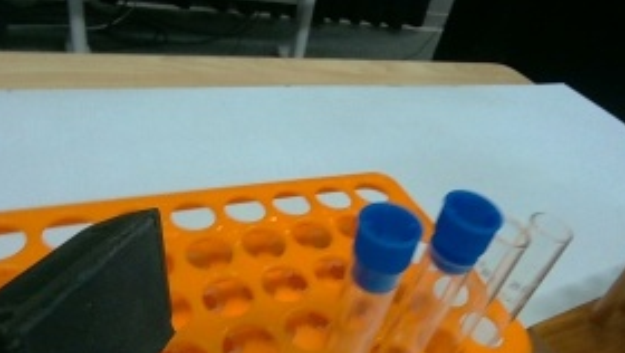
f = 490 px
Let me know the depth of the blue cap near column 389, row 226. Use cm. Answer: It's 12.2 cm away.
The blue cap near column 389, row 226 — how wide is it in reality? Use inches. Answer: Probably around 0.5 in.
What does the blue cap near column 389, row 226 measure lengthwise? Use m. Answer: It's about 0.022 m long.
